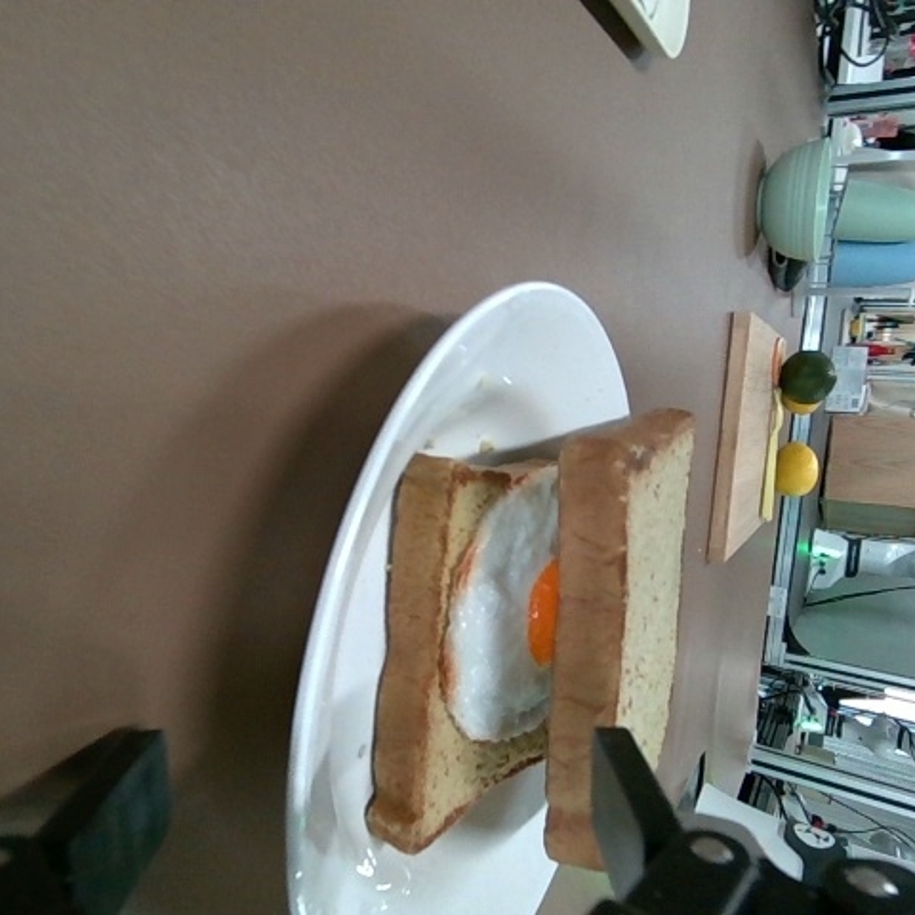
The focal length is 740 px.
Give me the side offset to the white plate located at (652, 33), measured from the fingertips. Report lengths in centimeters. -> Centering the tool tip on the white plate located at (652, 33) calls for a sideways translation of 11.2 cm right.
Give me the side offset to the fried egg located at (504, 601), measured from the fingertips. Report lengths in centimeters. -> Centering the tool tip on the fried egg located at (504, 601) calls for a sideways translation of 3.3 cm right.
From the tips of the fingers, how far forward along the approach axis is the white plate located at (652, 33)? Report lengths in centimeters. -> The gripper's remaining advance to be level with the white plate located at (652, 33) is 19.1 cm.
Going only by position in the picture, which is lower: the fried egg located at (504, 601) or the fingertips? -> The fingertips are lower in the picture.
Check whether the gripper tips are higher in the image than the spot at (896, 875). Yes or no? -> Yes.
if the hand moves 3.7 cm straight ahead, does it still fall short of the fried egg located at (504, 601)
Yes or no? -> Yes.
